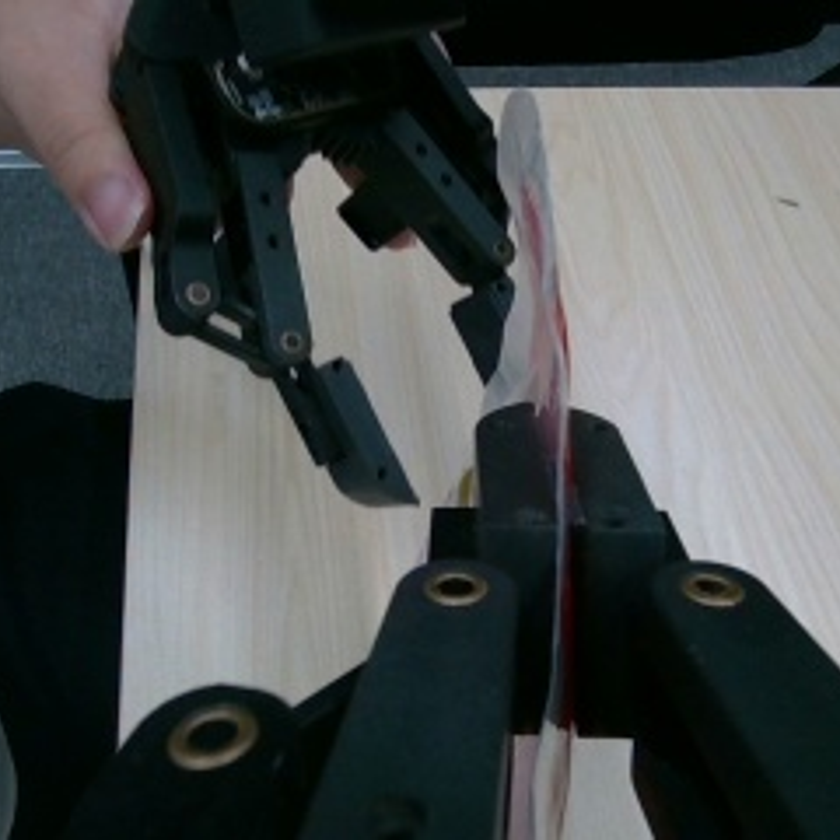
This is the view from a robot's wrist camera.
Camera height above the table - 316 millimetres
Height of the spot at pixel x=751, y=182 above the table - 0 millimetres
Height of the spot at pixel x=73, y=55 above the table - 192 millimetres
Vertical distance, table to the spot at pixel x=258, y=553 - 0 millimetres
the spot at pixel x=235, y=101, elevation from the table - 198 millimetres
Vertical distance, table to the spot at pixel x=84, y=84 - 190 millimetres
